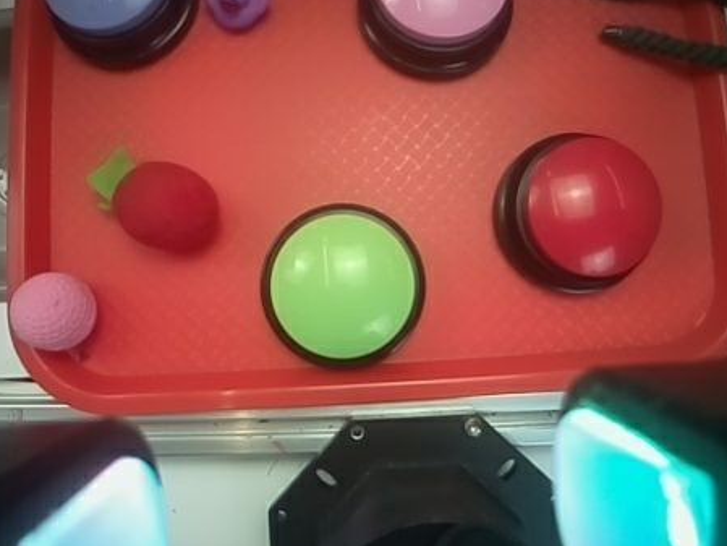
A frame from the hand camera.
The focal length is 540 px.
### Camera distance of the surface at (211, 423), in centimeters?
29.7

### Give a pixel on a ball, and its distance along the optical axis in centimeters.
(52, 310), 26.5 cm

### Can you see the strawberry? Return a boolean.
true

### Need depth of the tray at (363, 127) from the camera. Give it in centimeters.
30.8

